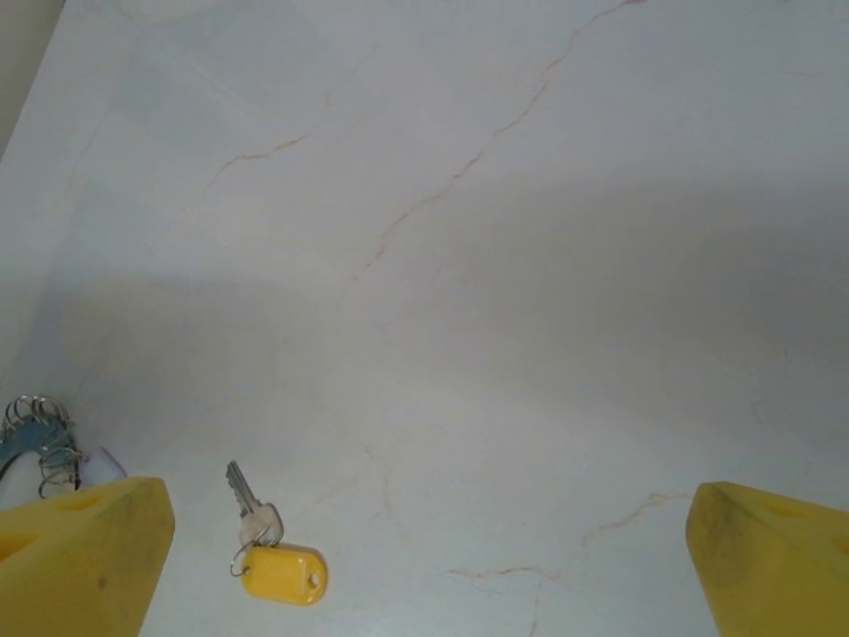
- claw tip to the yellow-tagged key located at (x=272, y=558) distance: 18 cm
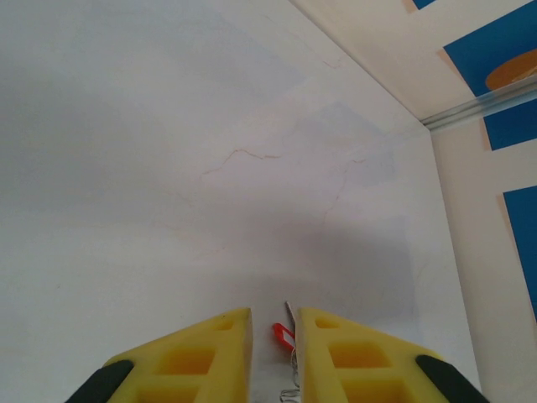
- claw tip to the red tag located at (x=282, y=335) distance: 24 cm
